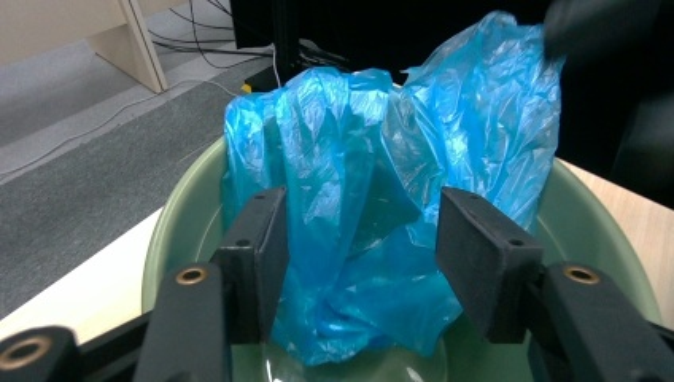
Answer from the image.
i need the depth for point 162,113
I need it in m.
1.473 m

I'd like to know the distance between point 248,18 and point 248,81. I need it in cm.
27.8 cm

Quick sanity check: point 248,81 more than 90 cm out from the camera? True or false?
true

